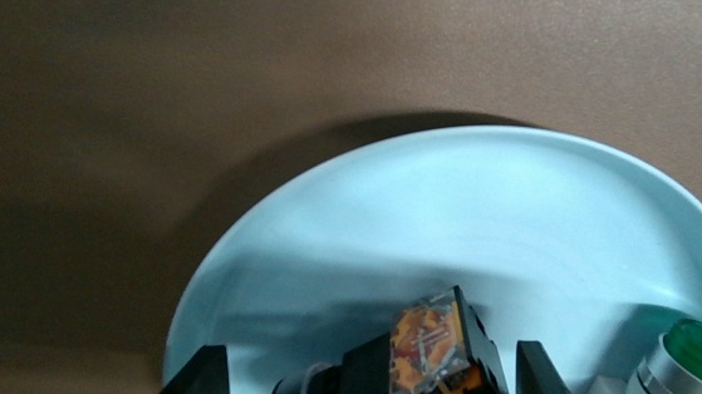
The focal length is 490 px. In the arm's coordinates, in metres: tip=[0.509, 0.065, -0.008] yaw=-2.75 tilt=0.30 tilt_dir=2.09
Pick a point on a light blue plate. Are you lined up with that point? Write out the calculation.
Light blue plate: pixel (579, 251)
Where the gripper would land: (375, 353)
Gap right in the picture ≈ 0.066 m
Gap up in the picture ≈ 0.037 m
Picture right, in the arm's axes = (cos(yaw), sin(yaw)) = (cos(-2.75), sin(-2.75)) = (-0.924, -0.382)
Picture up, in the arm's axes = (-sin(yaw), cos(yaw)) = (0.382, -0.924)
Move = gap right × picture right + gap up × picture up = 0.066 × (-0.924, -0.382) + 0.037 × (0.382, -0.924) = (-0.047, -0.059) m
Target = tip + move = (0.509, 0.065) + (-0.047, -0.059) = (0.462, 0.006) m
Distance to move = √((-0.047)² + (-0.059)²) = 0.075 m
Lined up (within 0.02 m)? 0.075 ≥ 0.02, so no
